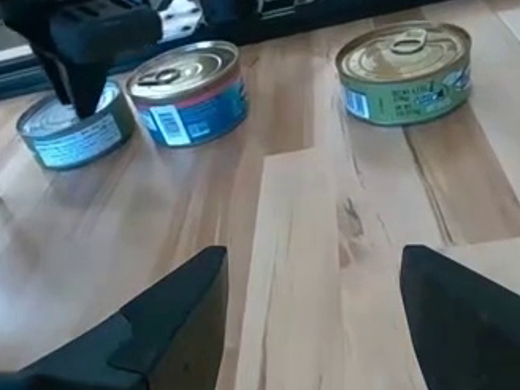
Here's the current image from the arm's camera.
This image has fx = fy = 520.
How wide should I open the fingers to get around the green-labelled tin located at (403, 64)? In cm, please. 7.8
